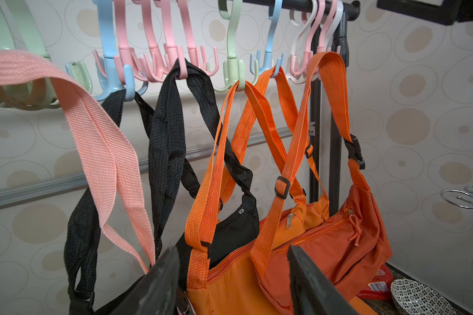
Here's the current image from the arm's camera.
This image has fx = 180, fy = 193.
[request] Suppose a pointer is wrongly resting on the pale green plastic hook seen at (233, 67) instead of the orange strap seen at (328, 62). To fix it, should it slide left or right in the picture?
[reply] Right.
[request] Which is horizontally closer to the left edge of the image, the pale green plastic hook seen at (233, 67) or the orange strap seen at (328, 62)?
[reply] The pale green plastic hook.
